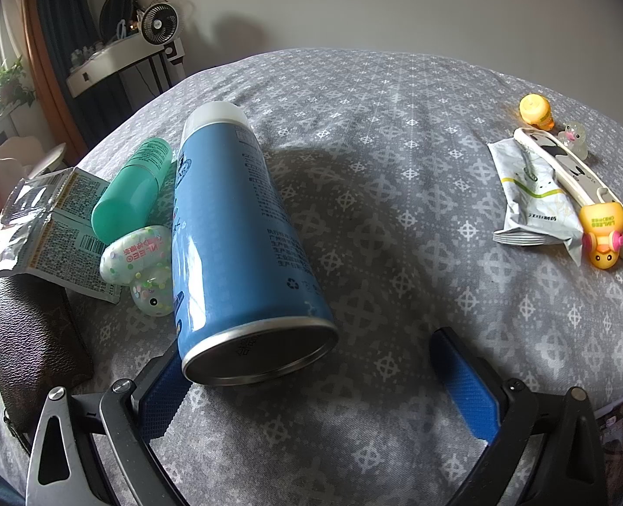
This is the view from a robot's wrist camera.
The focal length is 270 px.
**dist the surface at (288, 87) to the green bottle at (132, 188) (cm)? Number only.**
23.9

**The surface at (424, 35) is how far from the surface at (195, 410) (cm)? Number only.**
109.7

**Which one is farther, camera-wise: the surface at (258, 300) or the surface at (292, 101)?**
surface at (292, 101)

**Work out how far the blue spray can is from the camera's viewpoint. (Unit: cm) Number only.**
7.6

